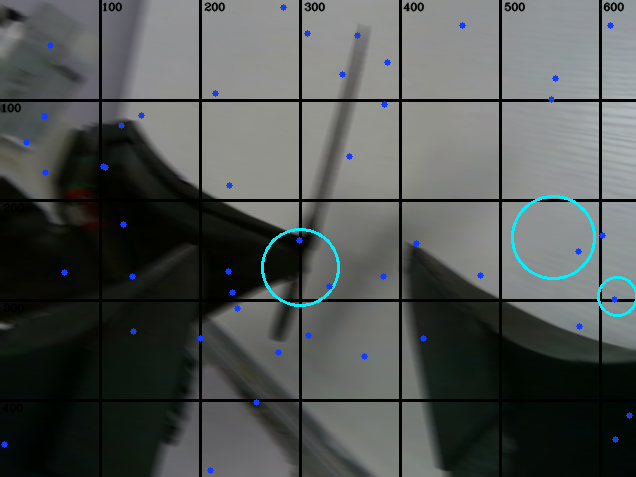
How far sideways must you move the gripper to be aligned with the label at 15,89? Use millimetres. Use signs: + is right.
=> -94
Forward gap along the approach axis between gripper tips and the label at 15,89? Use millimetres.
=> 39
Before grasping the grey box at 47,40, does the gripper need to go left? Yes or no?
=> yes
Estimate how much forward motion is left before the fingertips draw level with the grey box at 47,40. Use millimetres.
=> 52
